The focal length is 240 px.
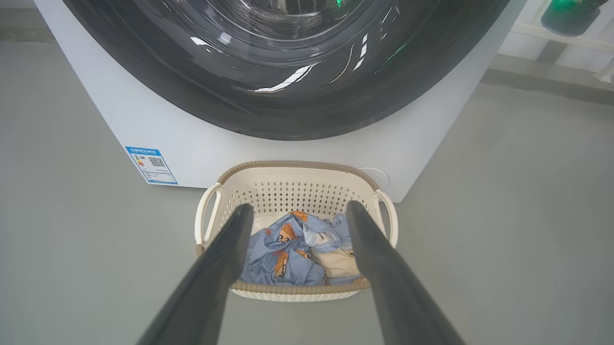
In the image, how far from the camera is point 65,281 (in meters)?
0.386

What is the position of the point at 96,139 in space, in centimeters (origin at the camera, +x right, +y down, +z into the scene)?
(-55.8, -7.8, 61.1)

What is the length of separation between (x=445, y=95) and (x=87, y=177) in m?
0.740

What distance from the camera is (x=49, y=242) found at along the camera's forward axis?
1.395 ft

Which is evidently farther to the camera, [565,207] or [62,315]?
[565,207]

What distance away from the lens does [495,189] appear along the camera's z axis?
1.987 feet

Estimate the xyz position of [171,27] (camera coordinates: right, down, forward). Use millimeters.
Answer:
(-160, -168, 273)

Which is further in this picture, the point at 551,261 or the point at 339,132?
the point at 551,261

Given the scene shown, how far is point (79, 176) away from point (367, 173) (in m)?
0.646

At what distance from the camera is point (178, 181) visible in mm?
497

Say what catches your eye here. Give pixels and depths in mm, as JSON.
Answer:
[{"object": "washing machine", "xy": [158, 130], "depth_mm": 393}]

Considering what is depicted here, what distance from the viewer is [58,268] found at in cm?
39.7

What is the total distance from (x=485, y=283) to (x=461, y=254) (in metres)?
0.062

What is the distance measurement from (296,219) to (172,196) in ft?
0.964

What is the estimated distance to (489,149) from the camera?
2.346 feet

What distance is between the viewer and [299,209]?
506 mm

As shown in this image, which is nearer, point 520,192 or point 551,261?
point 551,261

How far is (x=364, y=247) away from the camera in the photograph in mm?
85
